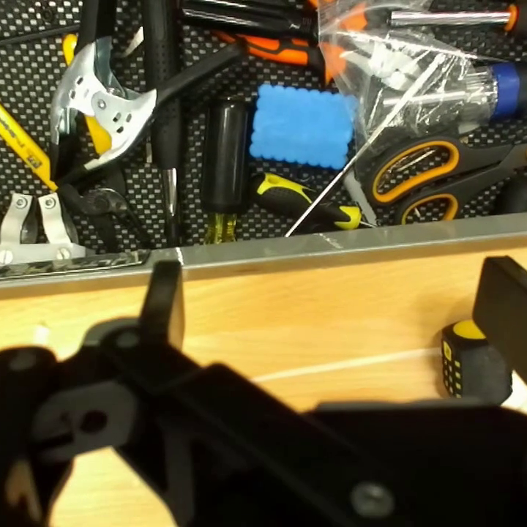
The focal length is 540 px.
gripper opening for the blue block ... 48 millimetres
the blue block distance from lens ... 358 millimetres
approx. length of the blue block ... 68 millimetres
